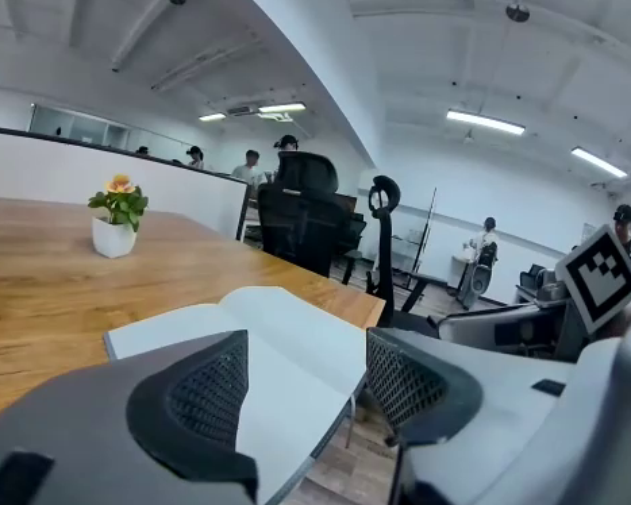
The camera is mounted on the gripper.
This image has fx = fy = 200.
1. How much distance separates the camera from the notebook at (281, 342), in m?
About 0.23 m.
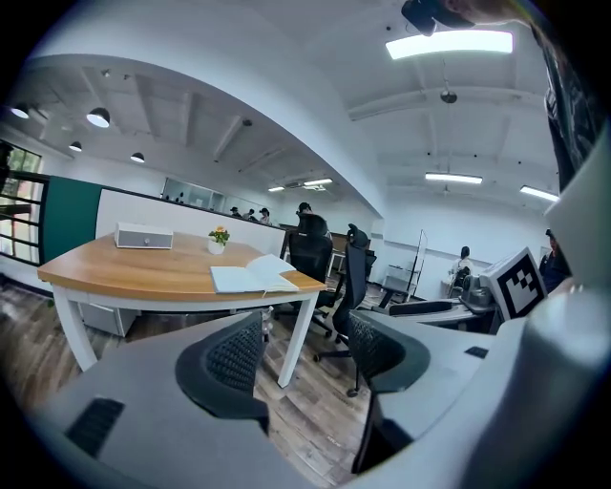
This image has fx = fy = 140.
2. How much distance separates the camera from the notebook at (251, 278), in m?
About 0.50 m.
